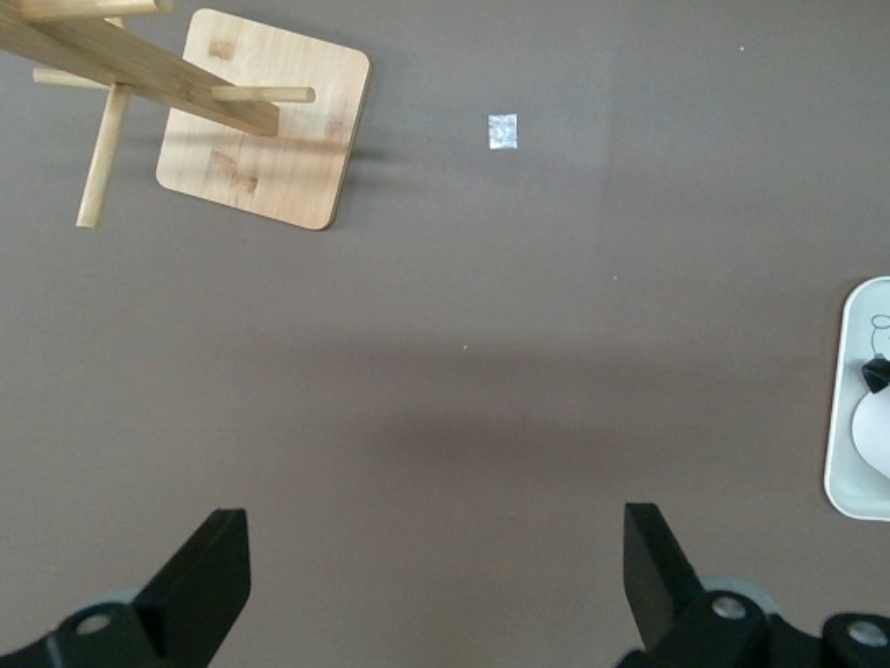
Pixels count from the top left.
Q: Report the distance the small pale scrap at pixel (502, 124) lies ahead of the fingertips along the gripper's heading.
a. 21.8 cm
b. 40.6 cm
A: b. 40.6 cm
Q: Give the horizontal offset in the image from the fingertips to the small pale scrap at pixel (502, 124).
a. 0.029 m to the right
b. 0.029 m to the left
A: a. 0.029 m to the right
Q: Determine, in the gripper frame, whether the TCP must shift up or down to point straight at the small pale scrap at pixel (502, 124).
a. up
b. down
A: a. up
